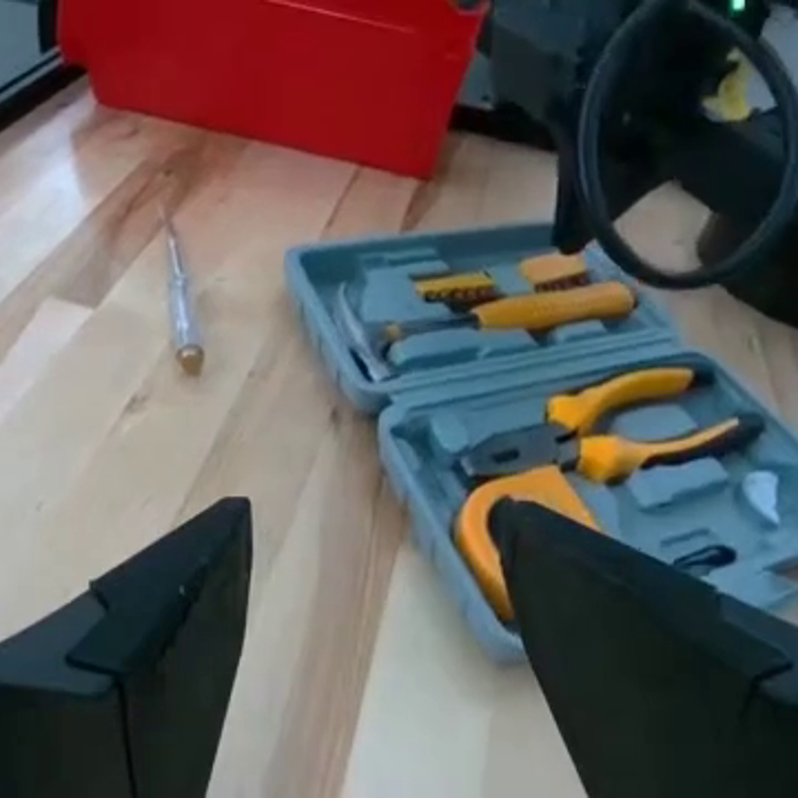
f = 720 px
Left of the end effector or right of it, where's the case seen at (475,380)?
right
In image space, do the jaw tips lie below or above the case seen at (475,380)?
below
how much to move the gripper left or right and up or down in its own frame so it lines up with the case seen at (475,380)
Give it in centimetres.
right: 6.2 / down: 5.3
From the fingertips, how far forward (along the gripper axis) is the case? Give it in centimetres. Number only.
23.8
